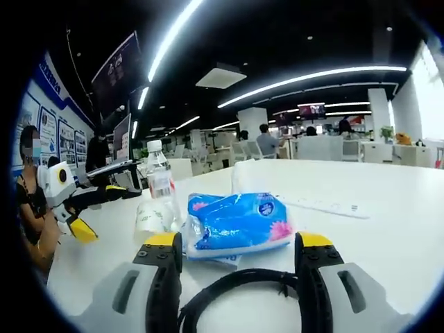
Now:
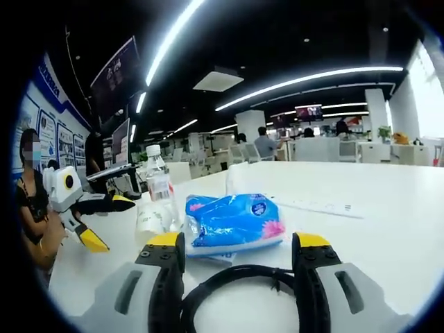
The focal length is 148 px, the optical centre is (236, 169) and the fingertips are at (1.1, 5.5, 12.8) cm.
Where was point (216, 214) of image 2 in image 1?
[221, 214]
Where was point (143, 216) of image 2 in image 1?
[142, 214]
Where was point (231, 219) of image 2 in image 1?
[237, 220]
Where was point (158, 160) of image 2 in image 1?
[159, 156]
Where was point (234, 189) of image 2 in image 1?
[239, 187]
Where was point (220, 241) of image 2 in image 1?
[225, 244]
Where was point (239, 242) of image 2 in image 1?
[245, 244]
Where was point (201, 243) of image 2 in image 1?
[205, 246]
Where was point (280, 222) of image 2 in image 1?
[288, 223]
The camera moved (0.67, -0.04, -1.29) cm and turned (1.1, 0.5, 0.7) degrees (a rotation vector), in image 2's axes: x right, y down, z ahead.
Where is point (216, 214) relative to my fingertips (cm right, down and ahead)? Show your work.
In image 1: (221, 214)
Lens distortion: small
With the camera's turn undone = (221, 214) rotated by (-1.1, -0.5, -0.7) degrees = (220, 217)
Shift in x = 220 - 216 = 4 px, too small to triangulate
Depth by eye ≈ 17.7 cm
Right of the camera ≈ -2.4 cm
Down from the camera ≈ 5.6 cm
Offset = (right, down, depth) - fingertips = (-2.4, 5.6, 17.7) - (1.1, 5.5, 12.8) = (-3.5, 0.1, 4.9) cm
Between the fingers? no
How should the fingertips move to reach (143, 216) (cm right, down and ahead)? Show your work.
In image 1: (142, 214)
Lens distortion: too large to triangulate
Depth by eye ≈ 20.6 cm
Right of the camera ≈ -15.9 cm
Down from the camera ≈ 8.0 cm
Offset = (right, down, depth) - fingertips = (-15.9, 8.0, 20.6) - (1.1, 5.5, 12.8) = (-17.0, 2.5, 7.8) cm
Between the fingers? no
